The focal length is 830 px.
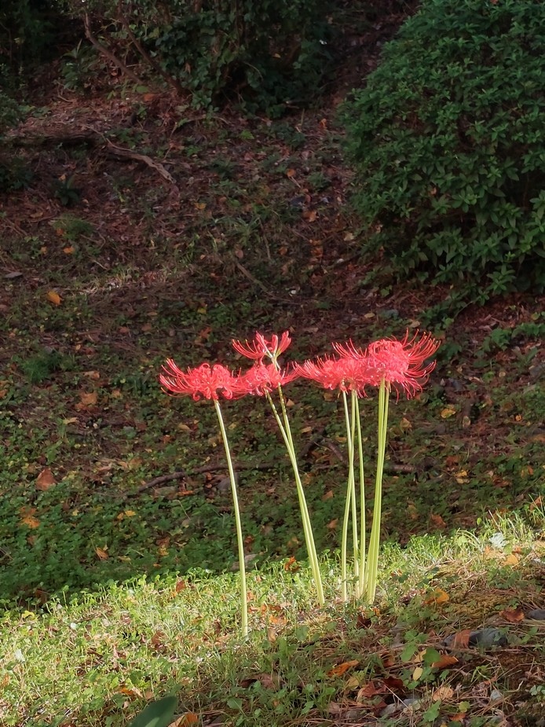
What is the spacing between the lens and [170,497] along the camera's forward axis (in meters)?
5.19

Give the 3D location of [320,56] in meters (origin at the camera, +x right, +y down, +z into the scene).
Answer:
(0.56, -3.64, 9.83)

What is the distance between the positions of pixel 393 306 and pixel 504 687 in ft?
15.4

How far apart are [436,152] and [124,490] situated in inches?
129

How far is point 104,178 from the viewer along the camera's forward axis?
8.72 metres

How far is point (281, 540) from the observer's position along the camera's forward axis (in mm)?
4527

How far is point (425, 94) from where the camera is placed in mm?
6156

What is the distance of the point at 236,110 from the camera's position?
30.8 ft

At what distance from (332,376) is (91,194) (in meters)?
6.31

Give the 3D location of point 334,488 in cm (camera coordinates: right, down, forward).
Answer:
(38, 76, 505)

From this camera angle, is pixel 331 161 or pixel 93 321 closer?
pixel 93 321

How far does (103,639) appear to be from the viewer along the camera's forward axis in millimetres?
3418

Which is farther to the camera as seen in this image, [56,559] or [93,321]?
[93,321]

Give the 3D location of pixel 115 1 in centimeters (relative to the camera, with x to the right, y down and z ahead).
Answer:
(-172, -395, 905)

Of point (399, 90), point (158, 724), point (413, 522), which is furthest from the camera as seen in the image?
point (399, 90)

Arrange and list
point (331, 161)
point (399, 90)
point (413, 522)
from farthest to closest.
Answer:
1. point (331, 161)
2. point (399, 90)
3. point (413, 522)

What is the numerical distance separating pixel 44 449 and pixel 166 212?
3.33m

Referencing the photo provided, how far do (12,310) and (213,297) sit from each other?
1.73m

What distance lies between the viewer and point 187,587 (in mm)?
3949

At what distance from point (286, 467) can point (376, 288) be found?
7.28ft

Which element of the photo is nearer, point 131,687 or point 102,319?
point 131,687

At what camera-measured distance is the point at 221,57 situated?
9.10 meters

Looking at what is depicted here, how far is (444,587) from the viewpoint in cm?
297
